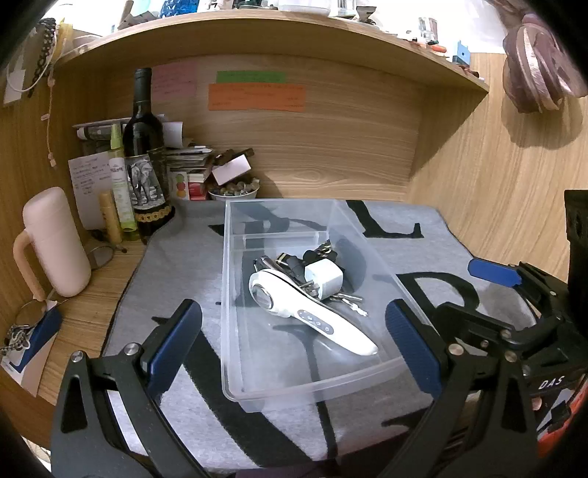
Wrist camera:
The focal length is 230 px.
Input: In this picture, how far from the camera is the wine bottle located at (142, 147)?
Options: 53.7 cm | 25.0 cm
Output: 25.0 cm
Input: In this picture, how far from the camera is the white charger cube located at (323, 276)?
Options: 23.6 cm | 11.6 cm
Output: 23.6 cm
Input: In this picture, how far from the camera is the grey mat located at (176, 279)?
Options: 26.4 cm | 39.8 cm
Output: 26.4 cm
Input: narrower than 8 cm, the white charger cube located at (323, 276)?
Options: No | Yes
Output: Yes
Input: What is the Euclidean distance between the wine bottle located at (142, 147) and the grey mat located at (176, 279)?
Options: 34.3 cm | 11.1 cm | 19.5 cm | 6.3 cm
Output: 19.5 cm
